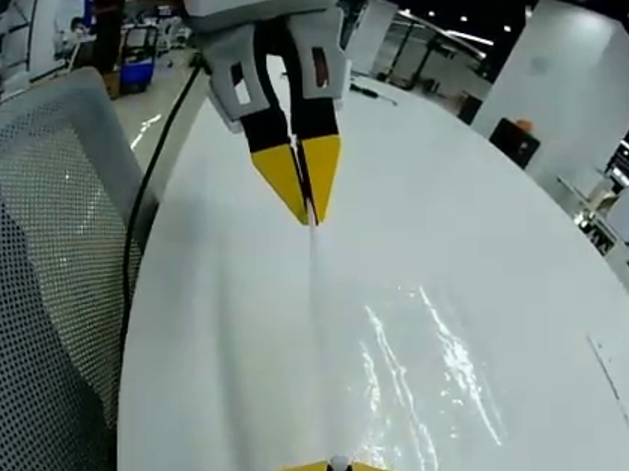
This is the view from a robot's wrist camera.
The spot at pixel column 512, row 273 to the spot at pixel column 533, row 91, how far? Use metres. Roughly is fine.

About 3.03 m, straight-line.

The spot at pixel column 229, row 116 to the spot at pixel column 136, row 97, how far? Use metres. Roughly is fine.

About 3.71 m, straight-line.

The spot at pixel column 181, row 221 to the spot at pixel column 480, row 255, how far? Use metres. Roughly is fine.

About 0.37 m, straight-line.

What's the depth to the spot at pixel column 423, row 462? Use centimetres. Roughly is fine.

The depth is 16 cm.

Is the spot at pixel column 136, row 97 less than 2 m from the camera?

Nope

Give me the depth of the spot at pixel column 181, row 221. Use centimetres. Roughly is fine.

The camera is 28 cm from the spot at pixel column 181, row 221.

